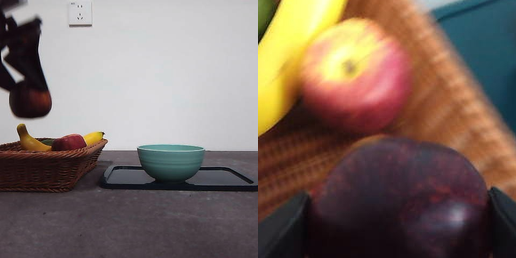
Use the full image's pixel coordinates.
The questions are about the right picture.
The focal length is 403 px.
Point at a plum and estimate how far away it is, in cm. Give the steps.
Location: (401, 226)
Opposite edges: (308, 227), (487, 227)
Size in pixels = 487 − 308 = 179 px
Actual size ≈ 4.9 cm
Distance = focal length × actual size / size in pixels = 403 × 4.9 / 179 = 11.0 cm
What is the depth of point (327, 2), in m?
0.276
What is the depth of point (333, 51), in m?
0.249
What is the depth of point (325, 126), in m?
0.296
